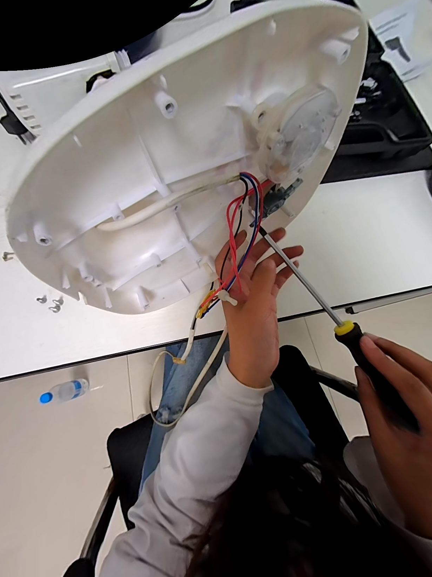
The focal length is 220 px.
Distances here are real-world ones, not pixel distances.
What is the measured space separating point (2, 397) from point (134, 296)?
1.554 m

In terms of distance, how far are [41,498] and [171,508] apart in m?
1.646

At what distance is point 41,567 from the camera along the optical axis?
42.85 inches

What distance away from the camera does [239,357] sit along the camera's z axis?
0.199 meters

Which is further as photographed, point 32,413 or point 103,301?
point 32,413

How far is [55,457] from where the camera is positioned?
132.5 cm

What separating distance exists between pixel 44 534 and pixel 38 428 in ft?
1.657

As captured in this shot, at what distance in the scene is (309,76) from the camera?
5.52 inches

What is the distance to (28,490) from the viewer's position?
113.8 cm

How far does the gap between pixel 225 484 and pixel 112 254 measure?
0.242 meters

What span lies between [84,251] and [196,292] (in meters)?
0.126

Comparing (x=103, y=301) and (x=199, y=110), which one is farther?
(x=103, y=301)

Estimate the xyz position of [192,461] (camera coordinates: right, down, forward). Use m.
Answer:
(-0.025, 0.166, 0.217)

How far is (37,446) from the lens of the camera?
49.33 inches

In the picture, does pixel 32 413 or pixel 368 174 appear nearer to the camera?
pixel 368 174

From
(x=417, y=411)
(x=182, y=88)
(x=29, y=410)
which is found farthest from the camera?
(x=29, y=410)

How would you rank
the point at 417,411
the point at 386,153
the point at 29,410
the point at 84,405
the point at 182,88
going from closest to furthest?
the point at 182,88 → the point at 417,411 → the point at 386,153 → the point at 29,410 → the point at 84,405

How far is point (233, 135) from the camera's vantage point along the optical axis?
5.83 inches

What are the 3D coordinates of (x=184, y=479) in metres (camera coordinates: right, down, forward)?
(-0.032, 0.182, 0.214)

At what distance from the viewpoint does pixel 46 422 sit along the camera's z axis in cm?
132.8

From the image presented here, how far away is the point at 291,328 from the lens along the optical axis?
1.047 meters

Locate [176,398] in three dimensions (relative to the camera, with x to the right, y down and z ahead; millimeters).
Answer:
(-62, 163, 329)

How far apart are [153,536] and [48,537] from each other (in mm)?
1682
